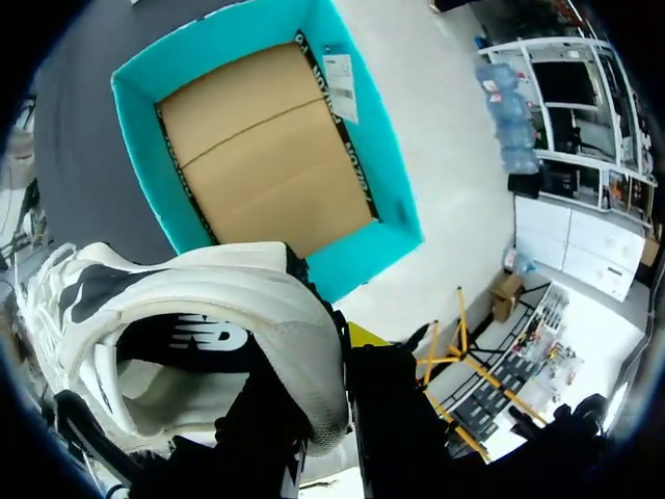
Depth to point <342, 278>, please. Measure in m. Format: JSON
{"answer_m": 0.307}
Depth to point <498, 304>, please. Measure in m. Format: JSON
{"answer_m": 2.145}
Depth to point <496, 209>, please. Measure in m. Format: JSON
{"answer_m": 1.804}
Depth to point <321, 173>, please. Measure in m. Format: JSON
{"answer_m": 0.369}
